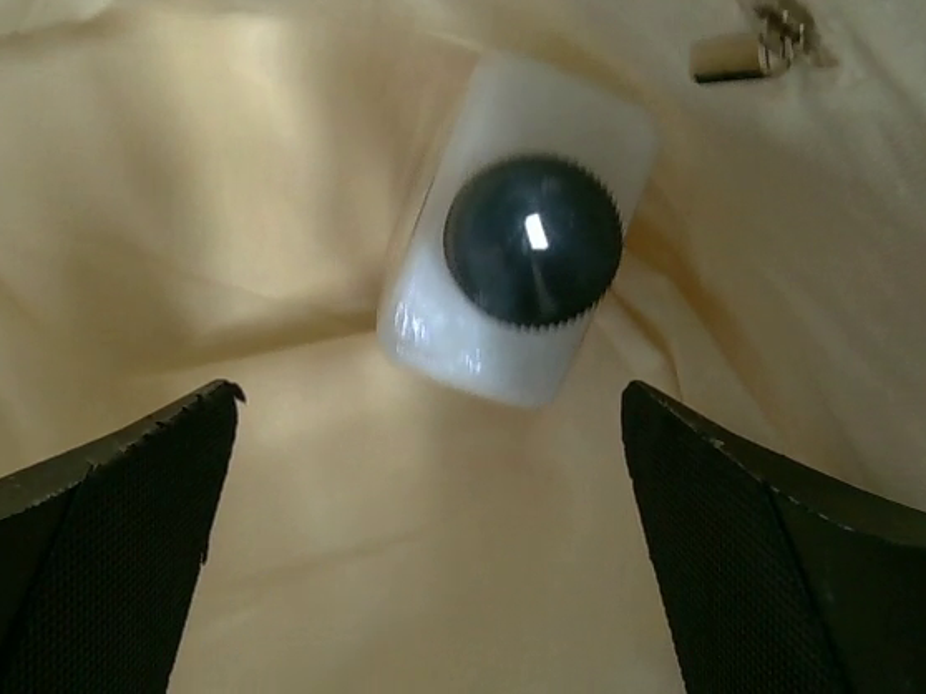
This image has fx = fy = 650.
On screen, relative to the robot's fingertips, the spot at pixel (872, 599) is lower.
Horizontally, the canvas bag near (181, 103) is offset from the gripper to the left.
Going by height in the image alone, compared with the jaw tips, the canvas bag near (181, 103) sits higher.
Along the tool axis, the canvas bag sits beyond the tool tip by 16 cm.
